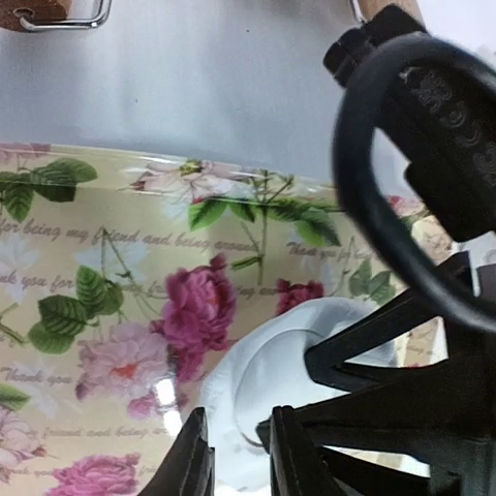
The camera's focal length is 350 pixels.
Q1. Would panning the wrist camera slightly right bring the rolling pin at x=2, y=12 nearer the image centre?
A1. no

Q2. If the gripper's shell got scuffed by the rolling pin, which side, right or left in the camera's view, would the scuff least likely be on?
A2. right

